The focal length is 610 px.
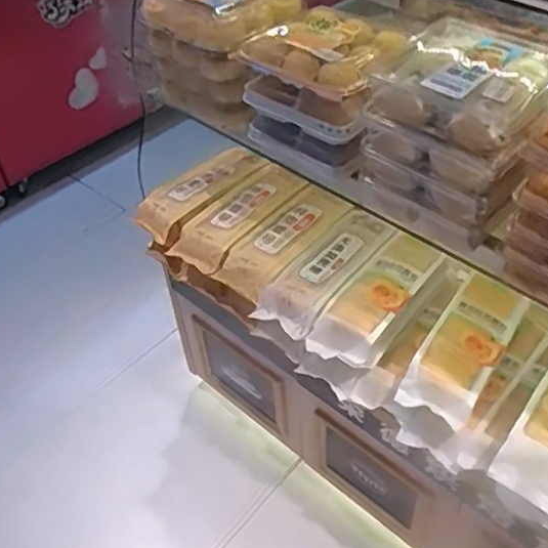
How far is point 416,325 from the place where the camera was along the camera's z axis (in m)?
1.10

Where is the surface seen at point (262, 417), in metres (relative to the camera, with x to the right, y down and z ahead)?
(-0.028, 0.376, 1.588)

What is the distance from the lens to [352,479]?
1.38 m

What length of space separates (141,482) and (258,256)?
0.83 metres

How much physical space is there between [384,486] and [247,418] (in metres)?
0.49

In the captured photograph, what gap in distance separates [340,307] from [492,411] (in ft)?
0.99

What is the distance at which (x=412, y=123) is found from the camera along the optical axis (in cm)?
74.9

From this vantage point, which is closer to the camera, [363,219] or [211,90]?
[211,90]

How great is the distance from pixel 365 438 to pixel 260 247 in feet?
1.49

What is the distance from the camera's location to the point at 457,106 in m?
0.71

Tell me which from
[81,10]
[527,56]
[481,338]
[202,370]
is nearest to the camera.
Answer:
[527,56]

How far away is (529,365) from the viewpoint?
3.362 feet

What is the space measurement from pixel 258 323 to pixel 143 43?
529mm

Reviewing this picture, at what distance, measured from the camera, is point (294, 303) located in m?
1.07

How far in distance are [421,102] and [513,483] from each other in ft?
1.80

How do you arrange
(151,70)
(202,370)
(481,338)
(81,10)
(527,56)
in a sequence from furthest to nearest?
(81,10) → (202,370) → (151,70) → (481,338) → (527,56)

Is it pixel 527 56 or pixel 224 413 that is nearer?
pixel 527 56

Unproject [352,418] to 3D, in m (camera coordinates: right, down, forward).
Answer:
(0.160, 0.292, 1.213)

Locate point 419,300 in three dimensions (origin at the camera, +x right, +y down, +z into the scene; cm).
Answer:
(26.9, 4.9, 110.4)

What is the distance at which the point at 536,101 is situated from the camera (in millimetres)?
693

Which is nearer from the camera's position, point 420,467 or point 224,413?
point 420,467

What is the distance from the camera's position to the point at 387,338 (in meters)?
1.04

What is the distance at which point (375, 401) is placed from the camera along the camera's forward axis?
1.03 metres
